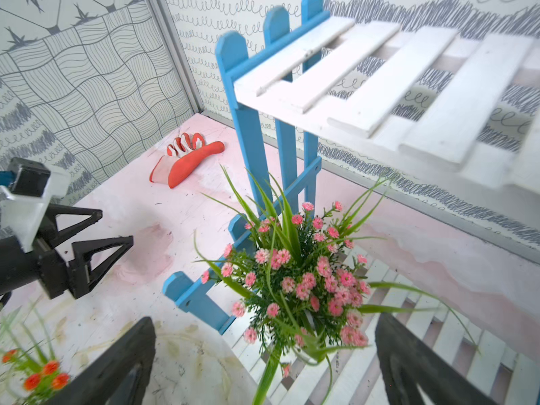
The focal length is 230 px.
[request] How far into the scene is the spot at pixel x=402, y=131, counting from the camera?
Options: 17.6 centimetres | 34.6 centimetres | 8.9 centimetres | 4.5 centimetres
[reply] 8.9 centimetres
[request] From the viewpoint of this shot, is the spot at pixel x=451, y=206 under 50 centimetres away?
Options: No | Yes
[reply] Yes
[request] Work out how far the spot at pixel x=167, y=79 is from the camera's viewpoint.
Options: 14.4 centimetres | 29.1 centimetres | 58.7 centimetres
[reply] 58.7 centimetres
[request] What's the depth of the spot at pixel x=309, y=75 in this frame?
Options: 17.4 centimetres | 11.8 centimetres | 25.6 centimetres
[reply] 11.8 centimetres
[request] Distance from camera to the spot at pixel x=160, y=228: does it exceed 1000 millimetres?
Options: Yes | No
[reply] No
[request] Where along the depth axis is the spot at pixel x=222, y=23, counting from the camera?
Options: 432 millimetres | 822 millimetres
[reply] 432 millimetres
